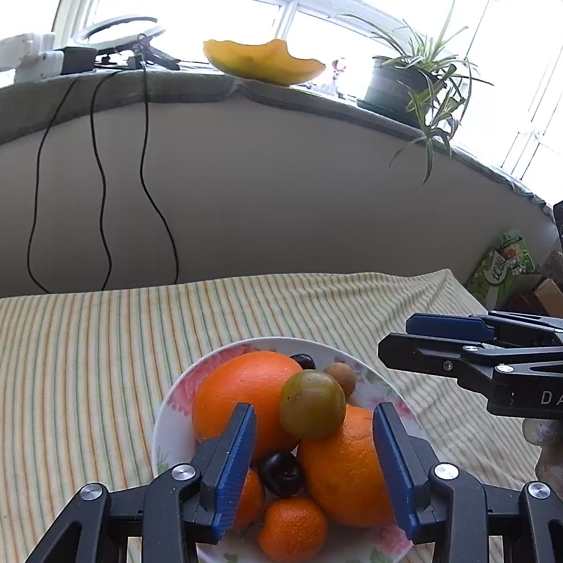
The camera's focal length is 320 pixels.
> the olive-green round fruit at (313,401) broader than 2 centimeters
yes
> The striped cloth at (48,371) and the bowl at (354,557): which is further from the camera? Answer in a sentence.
The striped cloth, it's more distant.
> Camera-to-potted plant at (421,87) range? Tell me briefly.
About 37.0 centimeters.
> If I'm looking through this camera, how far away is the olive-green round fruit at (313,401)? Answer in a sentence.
That's 14.3 centimeters.
